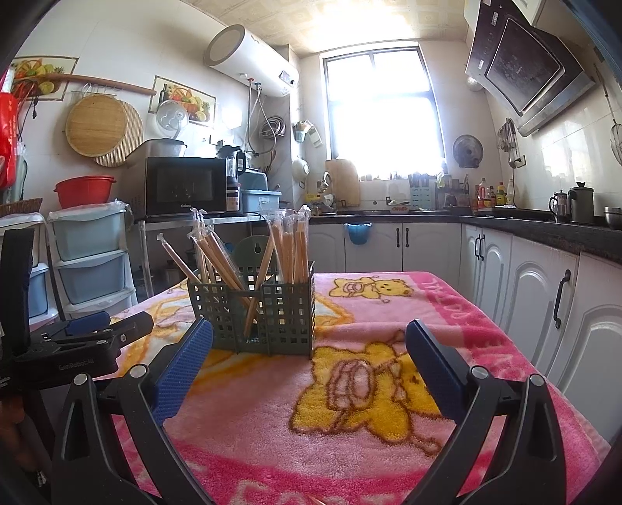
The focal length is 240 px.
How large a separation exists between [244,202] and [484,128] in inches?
85.10

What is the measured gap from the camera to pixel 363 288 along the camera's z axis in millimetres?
595

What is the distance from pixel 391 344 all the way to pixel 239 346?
8.74 inches

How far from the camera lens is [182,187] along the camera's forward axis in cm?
90.3

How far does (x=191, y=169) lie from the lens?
36.33 inches

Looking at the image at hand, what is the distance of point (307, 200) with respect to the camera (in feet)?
7.406

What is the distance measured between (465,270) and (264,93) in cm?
217.6

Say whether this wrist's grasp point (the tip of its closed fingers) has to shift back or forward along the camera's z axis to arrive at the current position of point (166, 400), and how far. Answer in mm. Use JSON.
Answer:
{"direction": "back", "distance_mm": 68}

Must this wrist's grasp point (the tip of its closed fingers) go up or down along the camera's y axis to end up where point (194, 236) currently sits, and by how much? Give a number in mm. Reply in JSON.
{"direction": "up", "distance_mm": 59}

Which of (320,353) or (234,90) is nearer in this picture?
(320,353)

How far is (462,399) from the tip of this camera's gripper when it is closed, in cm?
8.9

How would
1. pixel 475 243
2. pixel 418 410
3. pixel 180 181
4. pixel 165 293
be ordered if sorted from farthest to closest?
pixel 475 243, pixel 180 181, pixel 165 293, pixel 418 410

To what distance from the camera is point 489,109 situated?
1421mm

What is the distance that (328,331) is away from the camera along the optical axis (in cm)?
36.7

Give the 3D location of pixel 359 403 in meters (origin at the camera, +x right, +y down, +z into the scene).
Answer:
(0.053, 0.153, 0.210)

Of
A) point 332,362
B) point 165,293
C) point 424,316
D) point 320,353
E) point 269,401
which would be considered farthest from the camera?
point 165,293

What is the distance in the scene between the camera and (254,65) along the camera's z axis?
1.364 meters

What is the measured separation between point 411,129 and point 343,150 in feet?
2.370

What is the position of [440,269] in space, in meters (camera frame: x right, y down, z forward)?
(0.882, 0.089, 1.427)

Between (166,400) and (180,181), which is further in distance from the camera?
(180,181)

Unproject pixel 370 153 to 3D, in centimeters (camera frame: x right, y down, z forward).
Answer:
(60.0, -99.3, 211.9)

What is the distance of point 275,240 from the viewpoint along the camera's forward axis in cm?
26.5

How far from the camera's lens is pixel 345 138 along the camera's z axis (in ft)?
7.223

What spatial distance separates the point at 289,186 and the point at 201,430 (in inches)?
81.21

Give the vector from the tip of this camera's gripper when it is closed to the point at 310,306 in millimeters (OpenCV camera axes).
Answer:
(1, 27, 165)

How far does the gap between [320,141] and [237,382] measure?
7.683ft

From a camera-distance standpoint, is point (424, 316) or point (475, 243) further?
point (475, 243)
